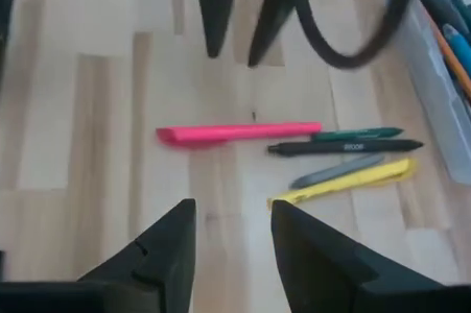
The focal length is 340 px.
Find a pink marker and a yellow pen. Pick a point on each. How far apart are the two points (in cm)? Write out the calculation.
Pink marker: at (177, 136), depth ≈ 25.5 cm
Yellow pen: at (391, 172), depth ≈ 28.0 cm
Offset in the image plane ≈ 17.8 cm
Depth offset = 28.0 - 25.5 = 2.5 cm
Distance = √(offset in the image plane² + depth offset²) = √(17.8² + 2.5²) = 18.0 cm
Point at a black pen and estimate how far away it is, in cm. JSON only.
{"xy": [290, 148], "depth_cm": 27.5}
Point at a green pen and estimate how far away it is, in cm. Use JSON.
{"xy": [379, 131], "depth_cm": 29.6}
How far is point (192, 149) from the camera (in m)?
0.27
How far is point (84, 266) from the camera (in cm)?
22.4
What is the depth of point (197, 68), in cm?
28.9
